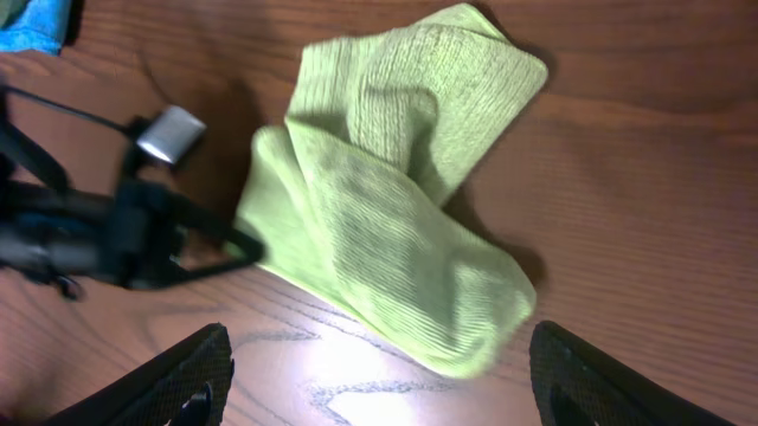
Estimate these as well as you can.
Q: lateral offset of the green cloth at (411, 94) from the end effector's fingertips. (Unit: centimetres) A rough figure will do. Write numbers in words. two centimetres right
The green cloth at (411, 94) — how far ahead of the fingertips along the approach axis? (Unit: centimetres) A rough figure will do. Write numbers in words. eighteen centimetres
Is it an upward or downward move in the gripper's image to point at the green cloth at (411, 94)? up
